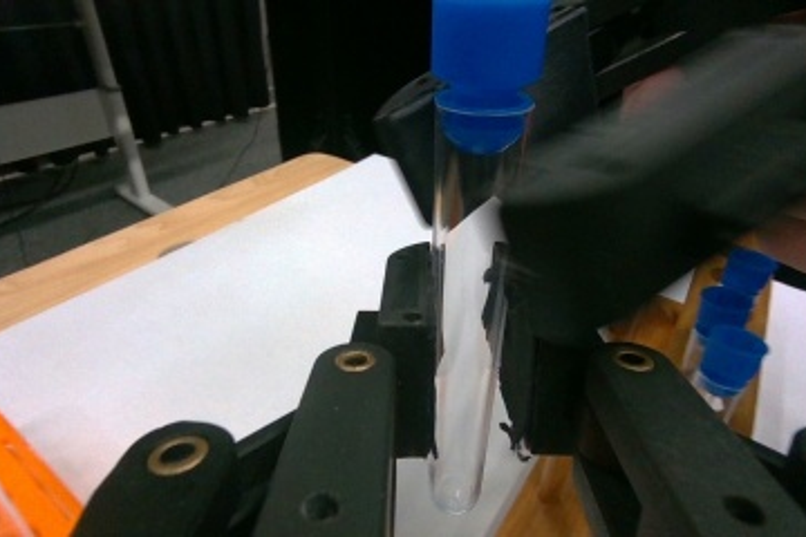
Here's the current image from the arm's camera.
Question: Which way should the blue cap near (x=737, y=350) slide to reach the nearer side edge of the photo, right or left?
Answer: right

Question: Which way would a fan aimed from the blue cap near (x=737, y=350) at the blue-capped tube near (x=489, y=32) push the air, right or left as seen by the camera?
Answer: left

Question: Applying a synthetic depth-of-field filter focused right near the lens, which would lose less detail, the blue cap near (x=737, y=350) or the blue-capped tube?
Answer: the blue-capped tube

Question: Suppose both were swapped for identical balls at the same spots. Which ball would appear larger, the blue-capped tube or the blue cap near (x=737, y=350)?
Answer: the blue-capped tube

